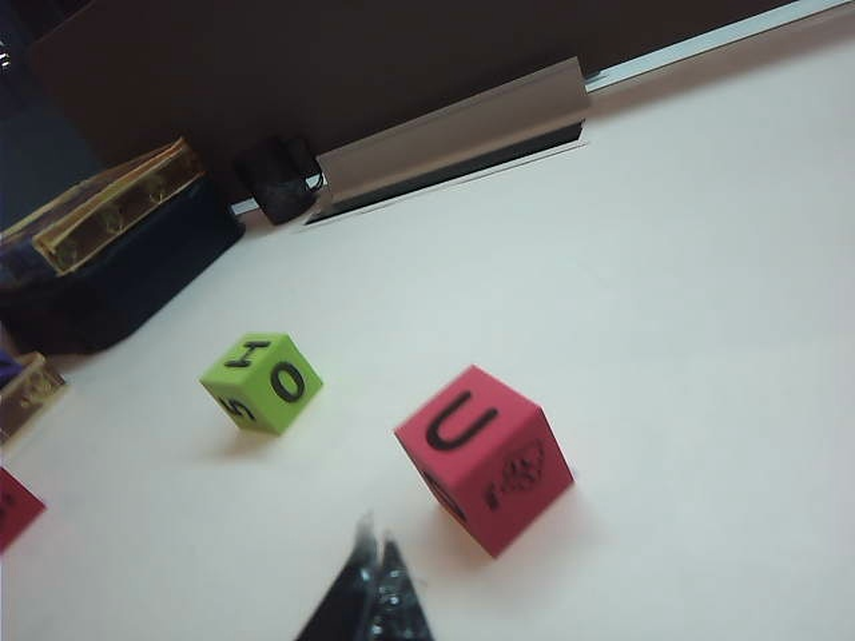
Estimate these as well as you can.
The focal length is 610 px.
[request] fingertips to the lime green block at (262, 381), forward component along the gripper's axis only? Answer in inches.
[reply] about 10.4 inches
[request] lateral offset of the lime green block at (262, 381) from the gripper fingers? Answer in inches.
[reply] 4.5 inches left
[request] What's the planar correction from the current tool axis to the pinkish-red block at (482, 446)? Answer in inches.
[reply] 1.0 inches right / 3.7 inches down
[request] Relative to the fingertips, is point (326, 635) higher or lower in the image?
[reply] lower
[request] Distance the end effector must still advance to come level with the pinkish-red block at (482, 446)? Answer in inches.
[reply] about 4.9 inches
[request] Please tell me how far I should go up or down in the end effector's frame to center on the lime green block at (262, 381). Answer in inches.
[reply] 6.7 inches down
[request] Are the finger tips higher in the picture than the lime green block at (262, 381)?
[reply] no
